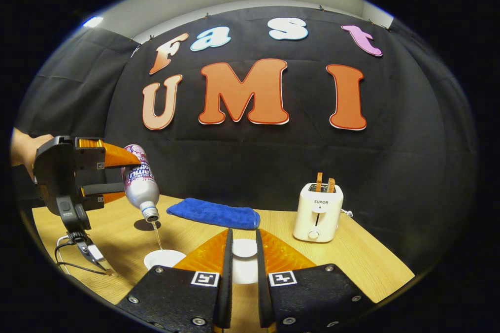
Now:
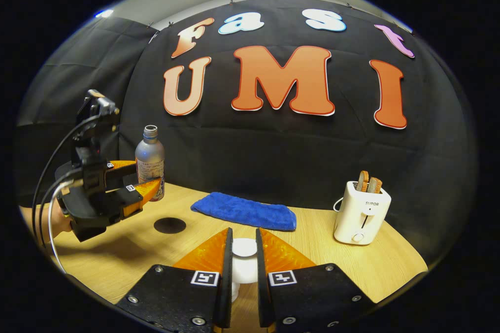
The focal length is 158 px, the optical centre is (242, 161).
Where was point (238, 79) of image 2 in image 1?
[204, 95]
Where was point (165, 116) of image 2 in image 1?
[144, 130]
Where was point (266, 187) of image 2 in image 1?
[233, 192]
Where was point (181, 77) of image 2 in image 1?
[157, 93]
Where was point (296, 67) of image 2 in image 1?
[254, 81]
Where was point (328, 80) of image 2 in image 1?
[283, 90]
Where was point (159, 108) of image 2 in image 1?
[139, 123]
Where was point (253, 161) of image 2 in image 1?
[219, 169]
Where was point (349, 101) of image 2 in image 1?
[303, 108]
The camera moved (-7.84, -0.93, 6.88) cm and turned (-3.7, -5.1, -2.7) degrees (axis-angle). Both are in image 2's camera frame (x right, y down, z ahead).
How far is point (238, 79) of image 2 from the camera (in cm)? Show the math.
Match in image 1: (204, 95)
Lens distortion: too large to triangulate
Depth by eye ~ 55.1 cm
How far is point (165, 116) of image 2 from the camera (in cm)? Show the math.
Match in image 1: (144, 130)
Lens distortion: too large to triangulate
Depth by eye ~ 73.1 cm
